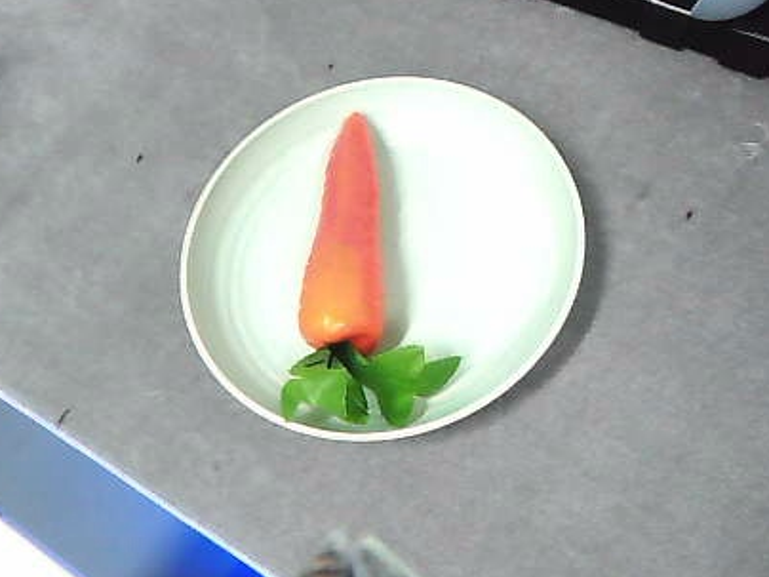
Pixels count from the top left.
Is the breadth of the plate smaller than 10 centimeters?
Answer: no
